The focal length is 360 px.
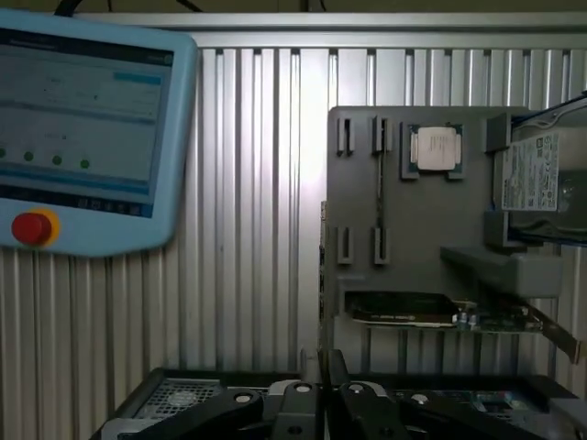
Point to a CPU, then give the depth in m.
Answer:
(435, 148), 0.352 m

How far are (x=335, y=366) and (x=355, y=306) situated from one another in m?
0.189

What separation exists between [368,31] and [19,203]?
1.284 ft

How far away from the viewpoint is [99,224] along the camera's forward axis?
1.140ft

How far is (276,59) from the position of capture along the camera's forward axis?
37.9 centimetres

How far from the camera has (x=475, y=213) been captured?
14.43 inches

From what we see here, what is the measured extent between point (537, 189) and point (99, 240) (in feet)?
1.287

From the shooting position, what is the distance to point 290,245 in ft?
1.256

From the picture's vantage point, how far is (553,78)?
36.8cm

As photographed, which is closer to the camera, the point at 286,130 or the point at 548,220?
the point at 548,220

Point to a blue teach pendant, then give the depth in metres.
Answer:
[83,129], 0.351 metres

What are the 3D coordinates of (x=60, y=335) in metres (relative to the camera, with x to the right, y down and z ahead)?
(-0.254, 0.122, 0.391)

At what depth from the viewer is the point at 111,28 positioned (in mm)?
346

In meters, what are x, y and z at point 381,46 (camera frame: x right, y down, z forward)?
(0.091, -0.184, 0.370)

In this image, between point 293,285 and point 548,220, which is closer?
point 548,220

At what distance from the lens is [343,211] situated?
0.370 metres

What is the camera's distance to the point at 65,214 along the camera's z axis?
1.143ft

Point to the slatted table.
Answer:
[256,229]

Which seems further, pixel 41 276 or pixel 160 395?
pixel 41 276

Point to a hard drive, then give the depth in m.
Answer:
(542, 173), 0.284 m

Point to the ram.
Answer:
(323, 275)

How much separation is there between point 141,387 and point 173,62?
31.7 cm
